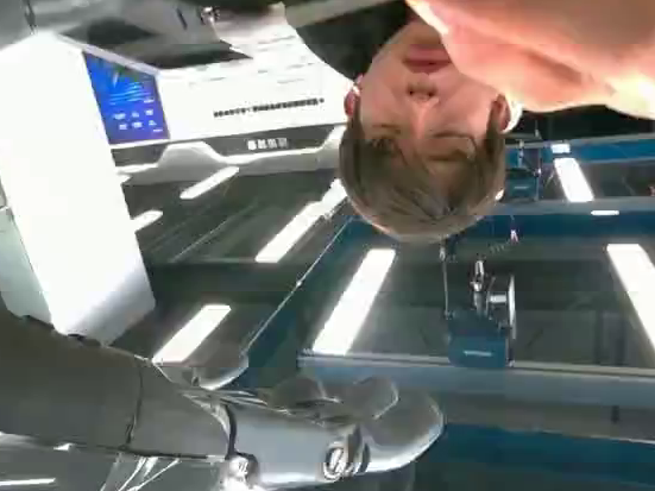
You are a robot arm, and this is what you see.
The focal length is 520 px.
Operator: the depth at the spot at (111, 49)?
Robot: The camera is 108.9 cm from the spot at (111, 49).
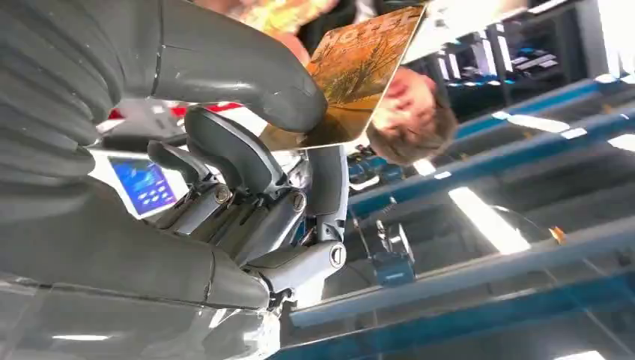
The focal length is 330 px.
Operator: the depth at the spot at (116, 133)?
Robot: The camera is 121.7 cm from the spot at (116, 133).
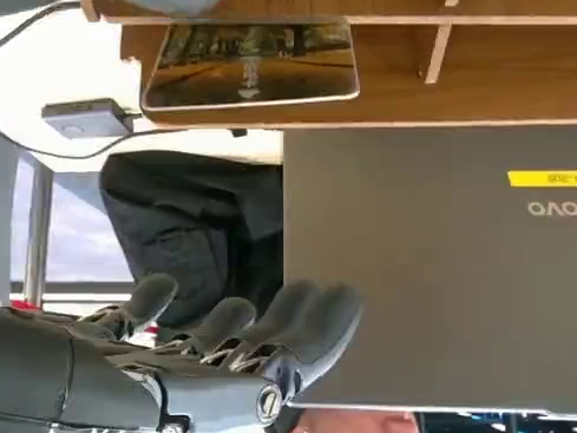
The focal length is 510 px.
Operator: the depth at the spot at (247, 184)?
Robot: The camera is 58.8 cm from the spot at (247, 184).
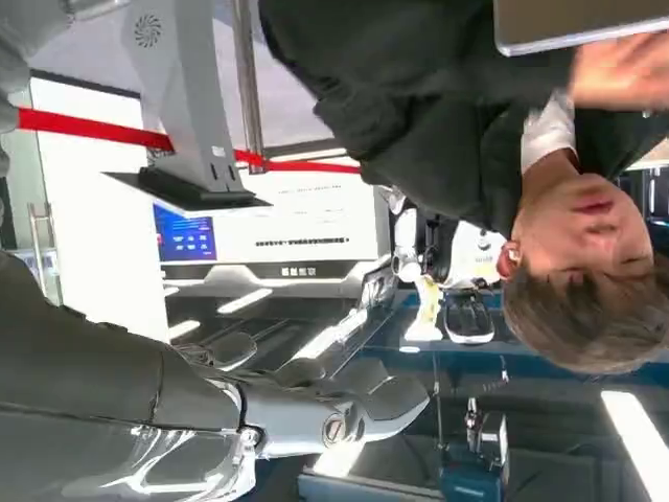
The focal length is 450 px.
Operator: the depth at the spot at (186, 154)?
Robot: The camera is 125.1 cm from the spot at (186, 154).
